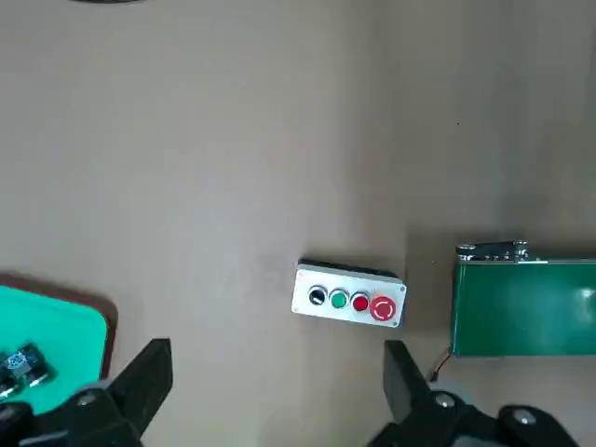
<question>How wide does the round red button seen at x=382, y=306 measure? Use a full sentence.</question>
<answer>The round red button seen at x=382, y=306 is approximately 3.6cm in width.</answer>
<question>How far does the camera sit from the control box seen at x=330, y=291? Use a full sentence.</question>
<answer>The control box seen at x=330, y=291 lies at roughly 55.4cm from the camera.</answer>
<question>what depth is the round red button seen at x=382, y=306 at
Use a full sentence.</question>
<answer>The estimated depth of the round red button seen at x=382, y=306 from the camera is 53.7cm.</answer>
